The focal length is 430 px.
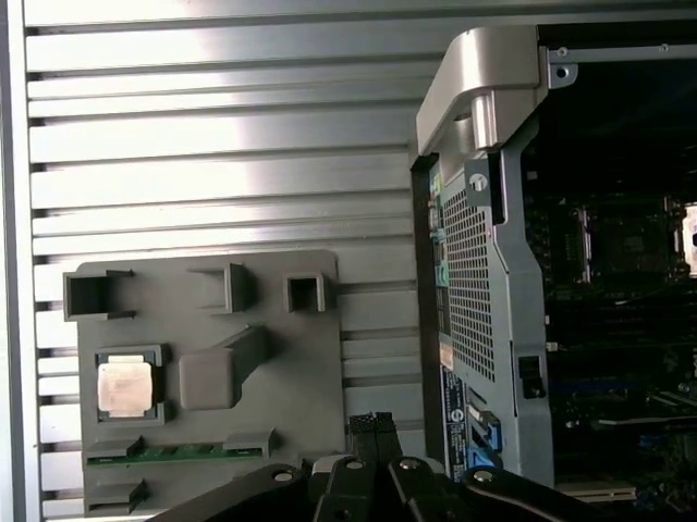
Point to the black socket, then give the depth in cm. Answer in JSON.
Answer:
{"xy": [632, 244], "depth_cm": 35.1}

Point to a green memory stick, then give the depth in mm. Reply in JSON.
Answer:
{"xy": [168, 452], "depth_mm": 341}

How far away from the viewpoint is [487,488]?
10.4 centimetres

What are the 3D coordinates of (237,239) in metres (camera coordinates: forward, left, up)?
(0.370, 0.093, 0.022)

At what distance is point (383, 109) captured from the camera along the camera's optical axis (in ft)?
1.231

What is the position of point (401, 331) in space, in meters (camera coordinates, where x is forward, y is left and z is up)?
(0.370, -0.047, -0.056)

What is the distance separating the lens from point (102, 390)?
0.342 meters

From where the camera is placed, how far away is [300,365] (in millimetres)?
362

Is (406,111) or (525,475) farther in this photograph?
(406,111)

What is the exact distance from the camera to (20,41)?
372 mm

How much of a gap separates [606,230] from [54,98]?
1.580 ft

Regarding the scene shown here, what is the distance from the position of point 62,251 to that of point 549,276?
16.14 inches

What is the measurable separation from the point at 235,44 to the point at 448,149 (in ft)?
0.712

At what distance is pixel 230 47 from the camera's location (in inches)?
14.75

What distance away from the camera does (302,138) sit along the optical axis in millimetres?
373

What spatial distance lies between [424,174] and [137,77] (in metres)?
0.262

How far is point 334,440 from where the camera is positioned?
0.360 meters

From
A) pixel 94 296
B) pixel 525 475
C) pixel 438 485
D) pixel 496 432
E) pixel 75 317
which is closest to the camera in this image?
pixel 438 485

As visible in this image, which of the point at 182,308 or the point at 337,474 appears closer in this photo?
the point at 337,474
